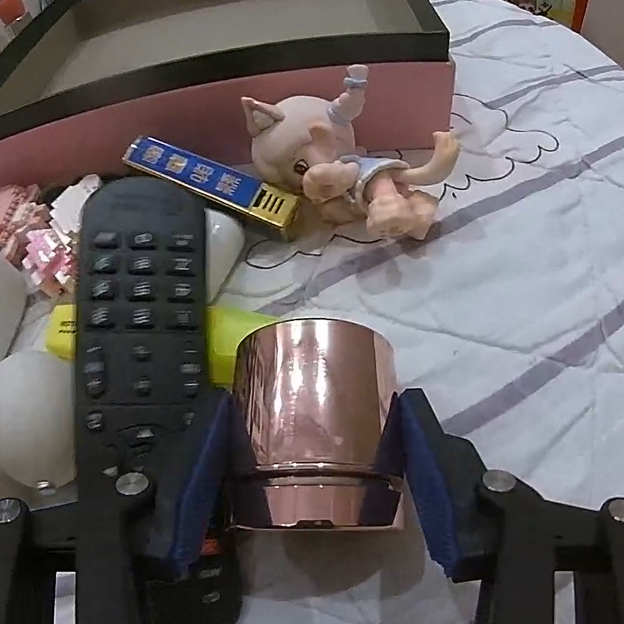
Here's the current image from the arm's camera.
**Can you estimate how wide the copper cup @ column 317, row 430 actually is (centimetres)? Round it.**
It measures about 4cm.

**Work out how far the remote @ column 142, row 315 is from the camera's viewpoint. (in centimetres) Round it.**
Roughly 13cm.

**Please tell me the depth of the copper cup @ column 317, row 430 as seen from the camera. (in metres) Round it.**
0.09m, roughly.

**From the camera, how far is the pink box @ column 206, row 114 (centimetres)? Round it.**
It's 18cm away.

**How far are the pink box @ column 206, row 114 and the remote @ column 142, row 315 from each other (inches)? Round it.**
Best guess: 4in.

